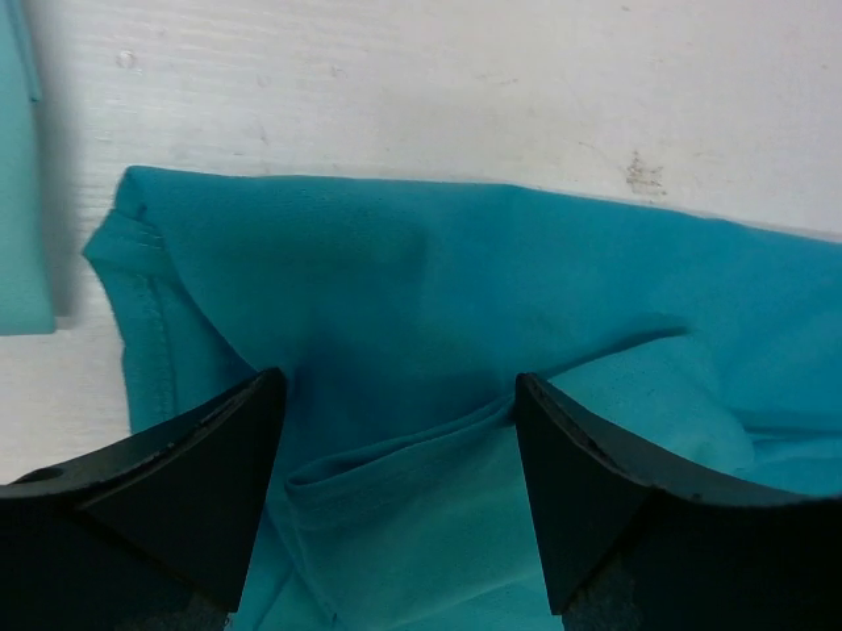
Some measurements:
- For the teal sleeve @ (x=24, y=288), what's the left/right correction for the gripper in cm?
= 8.8 left
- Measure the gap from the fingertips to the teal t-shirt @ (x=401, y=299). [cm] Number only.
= 2.4
